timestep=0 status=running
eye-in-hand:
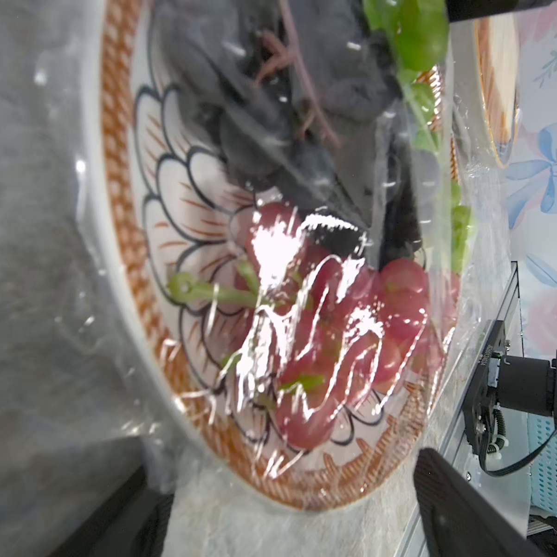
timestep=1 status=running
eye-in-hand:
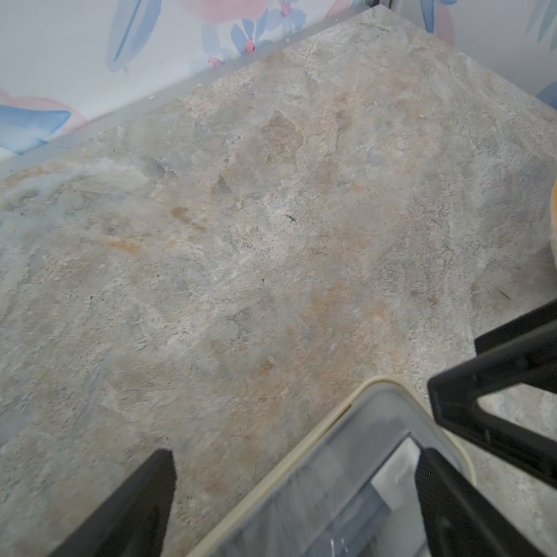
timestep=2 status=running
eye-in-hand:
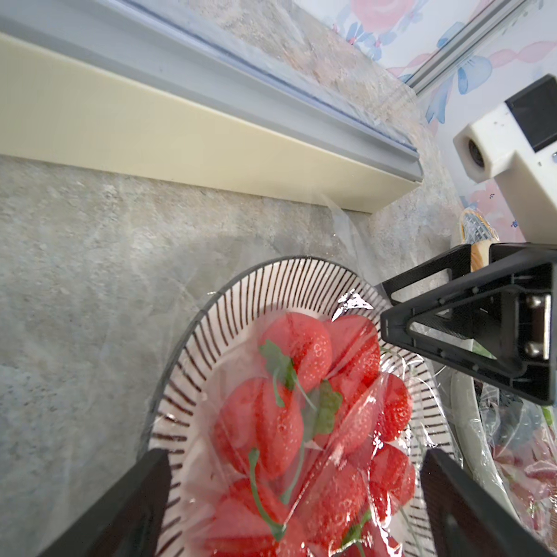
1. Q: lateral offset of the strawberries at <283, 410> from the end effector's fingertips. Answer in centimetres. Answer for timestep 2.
Left by 0.6 cm.
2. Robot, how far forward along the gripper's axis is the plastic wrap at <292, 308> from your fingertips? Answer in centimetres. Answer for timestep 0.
2.1 cm.
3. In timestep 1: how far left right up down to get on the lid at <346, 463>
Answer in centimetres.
Right by 1.7 cm, then down by 1.5 cm.
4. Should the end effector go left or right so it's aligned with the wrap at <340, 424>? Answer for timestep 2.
Right.
